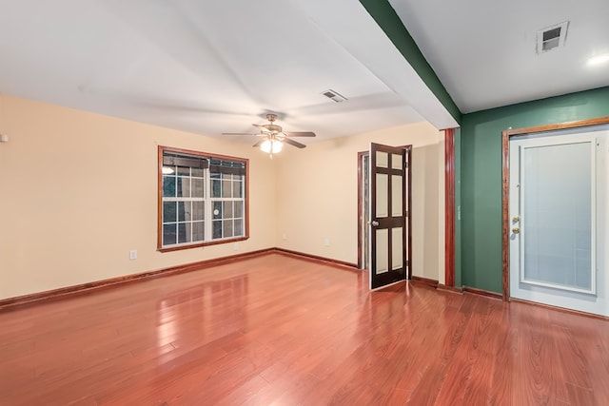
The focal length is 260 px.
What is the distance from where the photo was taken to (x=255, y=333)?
246 centimetres

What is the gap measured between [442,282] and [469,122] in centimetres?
227

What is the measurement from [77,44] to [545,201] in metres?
4.90

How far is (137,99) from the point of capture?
3.09 m

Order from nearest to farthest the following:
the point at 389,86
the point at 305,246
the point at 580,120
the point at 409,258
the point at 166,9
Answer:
the point at 166,9 → the point at 389,86 → the point at 580,120 → the point at 409,258 → the point at 305,246

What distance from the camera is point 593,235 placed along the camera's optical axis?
276 centimetres

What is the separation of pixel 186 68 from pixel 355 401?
297 centimetres

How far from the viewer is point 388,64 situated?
192cm

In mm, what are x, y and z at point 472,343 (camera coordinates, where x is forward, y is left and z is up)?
(2275, -1496, -1254)

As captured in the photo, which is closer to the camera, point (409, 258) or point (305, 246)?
point (409, 258)

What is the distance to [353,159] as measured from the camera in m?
4.75

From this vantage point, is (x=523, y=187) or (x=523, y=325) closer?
(x=523, y=325)

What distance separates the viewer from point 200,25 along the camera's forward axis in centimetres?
179

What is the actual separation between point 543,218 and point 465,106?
1635mm

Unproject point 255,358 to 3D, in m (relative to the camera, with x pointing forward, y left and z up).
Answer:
(2.06, 0.40, -1.26)

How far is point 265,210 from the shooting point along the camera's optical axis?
6000 mm

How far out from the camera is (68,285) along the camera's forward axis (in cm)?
345

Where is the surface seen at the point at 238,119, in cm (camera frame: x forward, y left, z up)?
(375, 97, 123)

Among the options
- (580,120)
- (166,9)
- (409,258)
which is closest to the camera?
(166,9)

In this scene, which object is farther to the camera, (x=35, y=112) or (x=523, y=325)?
(x=35, y=112)

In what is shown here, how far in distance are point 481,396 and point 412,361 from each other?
0.47 metres

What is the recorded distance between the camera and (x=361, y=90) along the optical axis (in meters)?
2.78

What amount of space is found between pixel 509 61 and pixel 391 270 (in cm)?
285
